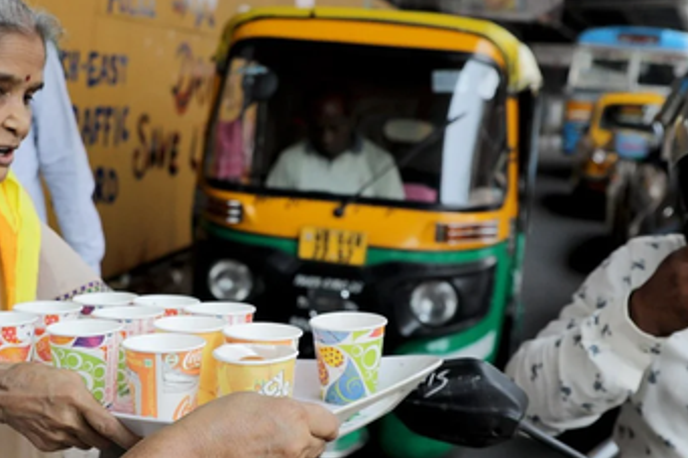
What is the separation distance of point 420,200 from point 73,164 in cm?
179

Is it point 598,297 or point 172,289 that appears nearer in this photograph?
point 598,297

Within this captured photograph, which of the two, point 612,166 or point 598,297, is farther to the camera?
point 612,166

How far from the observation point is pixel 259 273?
17.2 ft

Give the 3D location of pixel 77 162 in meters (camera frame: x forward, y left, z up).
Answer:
(4.41, 1.06, 0.26)

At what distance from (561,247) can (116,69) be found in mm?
6921

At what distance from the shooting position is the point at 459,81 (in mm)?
5693

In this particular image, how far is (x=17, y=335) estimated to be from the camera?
5.27 ft

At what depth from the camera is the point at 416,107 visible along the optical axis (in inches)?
232

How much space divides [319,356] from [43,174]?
3028mm

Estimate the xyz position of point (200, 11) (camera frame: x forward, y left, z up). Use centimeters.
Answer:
(1081, 138, 207)

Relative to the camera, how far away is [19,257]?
81.1 inches

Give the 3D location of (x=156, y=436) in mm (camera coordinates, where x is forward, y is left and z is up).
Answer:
(1182, 202, -224)

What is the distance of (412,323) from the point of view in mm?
5181

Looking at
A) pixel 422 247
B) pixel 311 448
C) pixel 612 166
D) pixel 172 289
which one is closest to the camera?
pixel 311 448

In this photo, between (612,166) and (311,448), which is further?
(612,166)

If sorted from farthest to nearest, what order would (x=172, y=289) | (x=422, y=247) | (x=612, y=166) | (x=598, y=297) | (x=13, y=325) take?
(x=612, y=166), (x=172, y=289), (x=422, y=247), (x=598, y=297), (x=13, y=325)

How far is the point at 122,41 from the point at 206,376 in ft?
24.2

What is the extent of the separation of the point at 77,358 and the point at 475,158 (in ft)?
14.0

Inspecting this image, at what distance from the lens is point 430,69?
228 inches

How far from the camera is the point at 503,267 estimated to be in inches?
225

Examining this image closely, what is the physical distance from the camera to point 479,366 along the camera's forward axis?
176 cm

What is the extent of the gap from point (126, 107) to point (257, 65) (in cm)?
319
